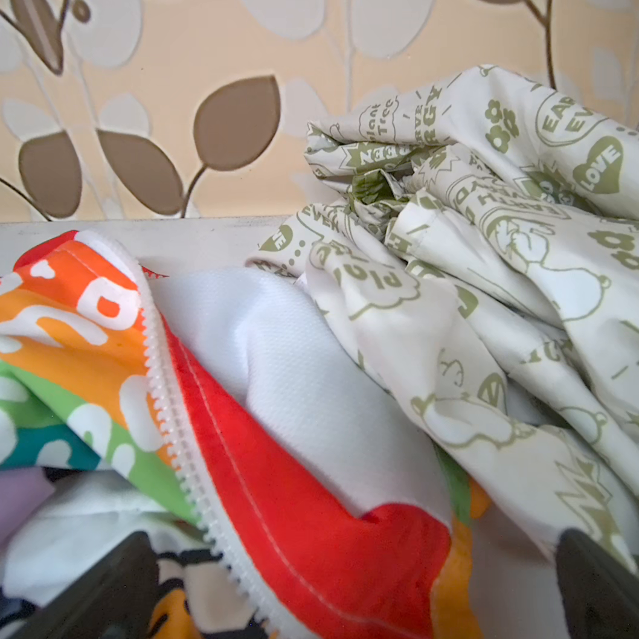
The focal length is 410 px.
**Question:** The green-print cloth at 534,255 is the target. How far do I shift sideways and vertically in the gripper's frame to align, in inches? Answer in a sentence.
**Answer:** To center the green-print cloth at 534,255 on the tool axis, the gripper moves 2.8 inches to the right and 1.5 inches up.

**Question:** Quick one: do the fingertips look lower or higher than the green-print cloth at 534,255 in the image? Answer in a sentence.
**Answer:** In the image, the fingertips appear lower than the green-print cloth at 534,255.

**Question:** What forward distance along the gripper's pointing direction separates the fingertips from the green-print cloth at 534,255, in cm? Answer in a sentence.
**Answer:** The axial distance from the jaws to the green-print cloth at 534,255 is 8.7 centimetres.

